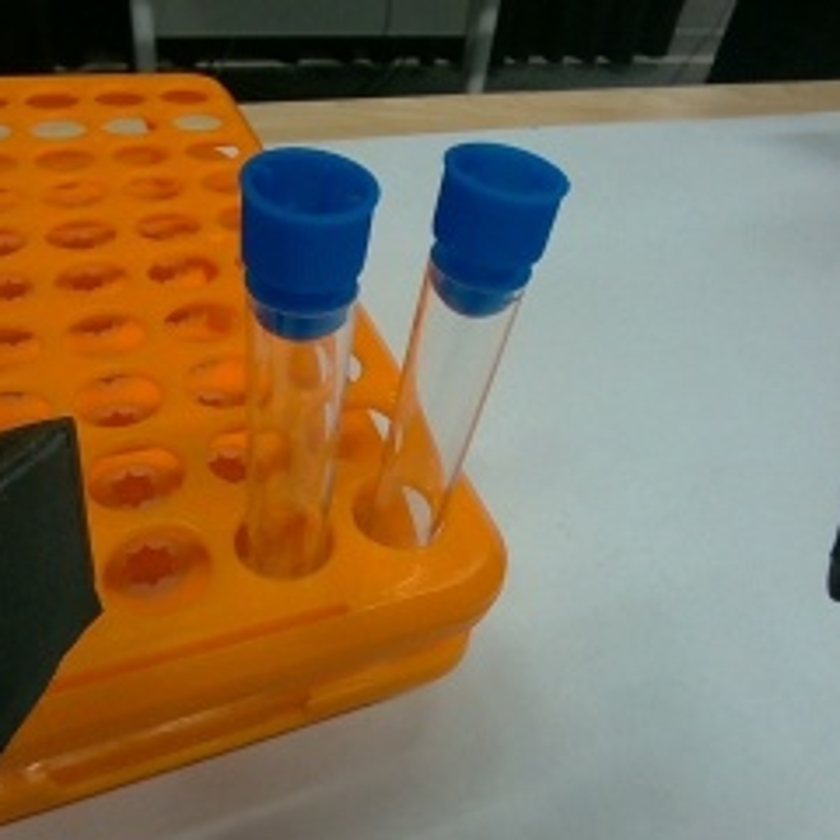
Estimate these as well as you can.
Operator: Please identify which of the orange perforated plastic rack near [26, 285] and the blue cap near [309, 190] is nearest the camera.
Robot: The blue cap.
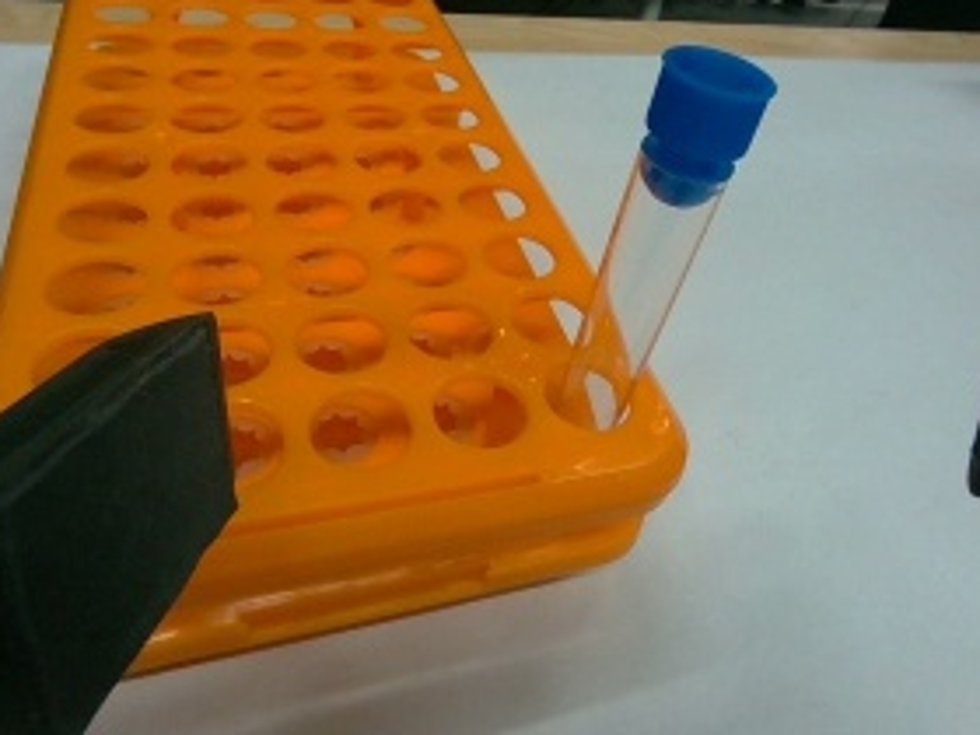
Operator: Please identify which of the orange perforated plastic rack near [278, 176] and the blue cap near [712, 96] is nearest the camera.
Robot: The blue cap.
